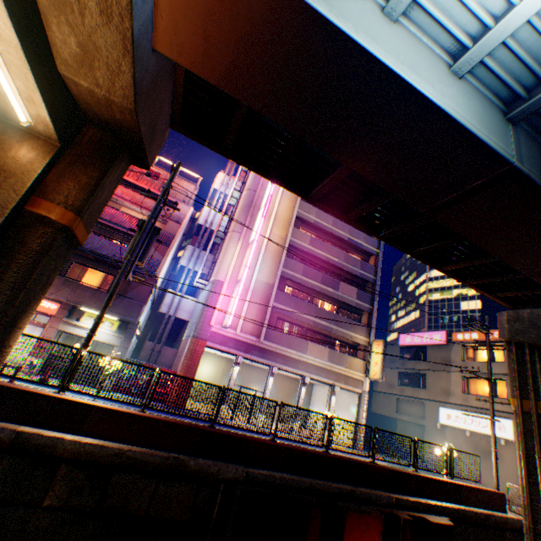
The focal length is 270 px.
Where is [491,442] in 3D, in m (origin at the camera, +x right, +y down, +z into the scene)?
(11.63, 9.05, 14.23)

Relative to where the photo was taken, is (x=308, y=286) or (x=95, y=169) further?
(x=308, y=286)

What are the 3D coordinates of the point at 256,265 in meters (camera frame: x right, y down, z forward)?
(-1.14, -0.45, 22.12)

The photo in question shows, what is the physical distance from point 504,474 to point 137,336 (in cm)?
3114

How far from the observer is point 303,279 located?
23.7 metres

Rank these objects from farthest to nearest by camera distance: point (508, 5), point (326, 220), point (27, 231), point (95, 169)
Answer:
point (326, 220)
point (95, 169)
point (27, 231)
point (508, 5)

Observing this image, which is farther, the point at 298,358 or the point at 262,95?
the point at 298,358

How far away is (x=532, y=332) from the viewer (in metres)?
12.7

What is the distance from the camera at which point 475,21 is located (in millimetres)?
4906

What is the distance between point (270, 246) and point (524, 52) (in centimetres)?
1910

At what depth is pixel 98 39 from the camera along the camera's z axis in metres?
4.44

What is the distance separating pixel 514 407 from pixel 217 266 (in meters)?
19.2

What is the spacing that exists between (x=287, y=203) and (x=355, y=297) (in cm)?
1092

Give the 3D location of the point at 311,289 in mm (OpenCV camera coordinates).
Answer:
(3846, 1784, 25375)

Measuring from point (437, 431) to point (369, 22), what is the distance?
107 feet

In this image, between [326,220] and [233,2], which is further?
[326,220]

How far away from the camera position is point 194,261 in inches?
1004

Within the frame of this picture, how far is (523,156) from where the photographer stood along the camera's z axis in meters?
5.75

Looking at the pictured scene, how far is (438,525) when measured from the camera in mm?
9641

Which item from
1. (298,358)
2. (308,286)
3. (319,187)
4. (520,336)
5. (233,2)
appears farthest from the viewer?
(308,286)

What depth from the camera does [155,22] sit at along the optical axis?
477 centimetres

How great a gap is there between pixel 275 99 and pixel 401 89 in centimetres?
233

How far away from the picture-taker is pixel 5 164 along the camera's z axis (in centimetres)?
566
